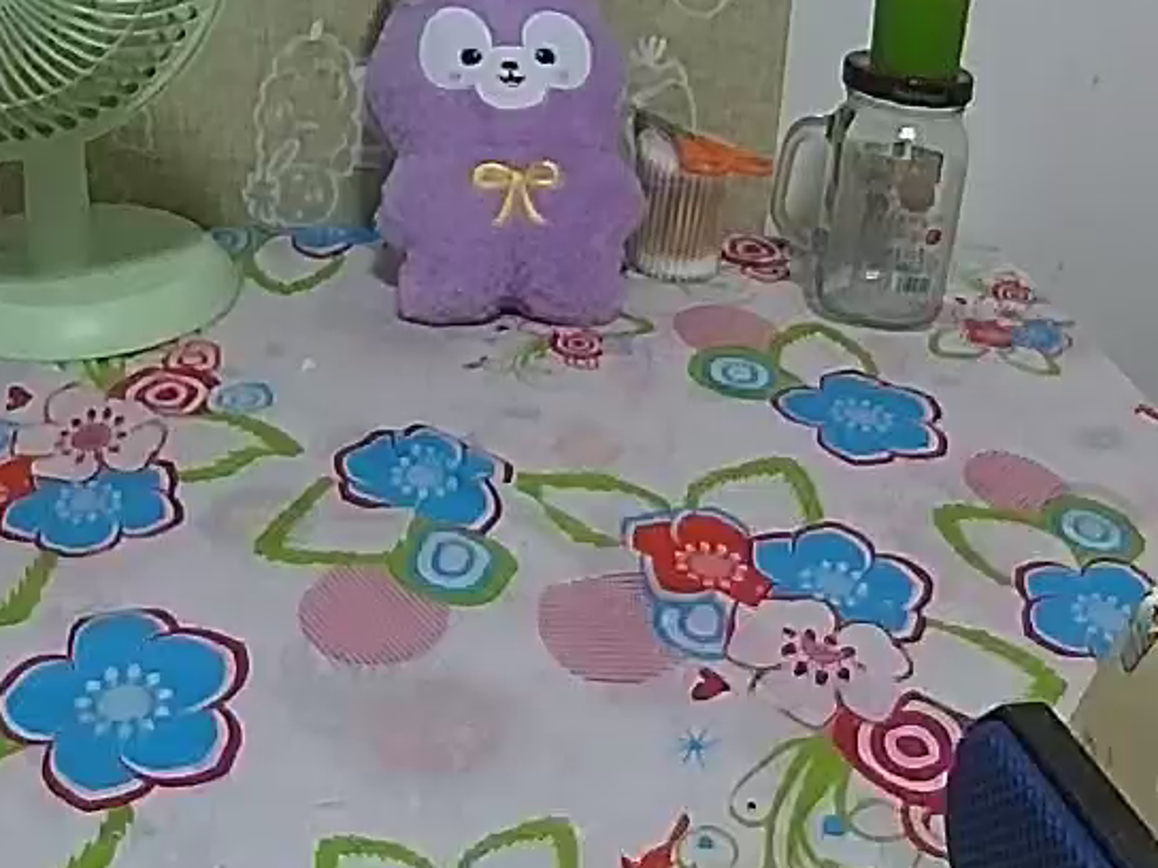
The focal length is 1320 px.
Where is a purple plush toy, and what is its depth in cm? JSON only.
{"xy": [505, 158], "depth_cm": 65.7}
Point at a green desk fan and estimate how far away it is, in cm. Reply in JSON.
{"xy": [11, 5], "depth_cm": 51.4}
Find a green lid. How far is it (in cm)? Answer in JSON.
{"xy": [918, 28], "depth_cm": 62.7}
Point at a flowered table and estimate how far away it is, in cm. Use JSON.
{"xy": [384, 749], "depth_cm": 39.6}
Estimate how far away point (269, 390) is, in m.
0.608
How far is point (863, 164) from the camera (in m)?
0.658
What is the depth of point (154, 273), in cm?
67.3
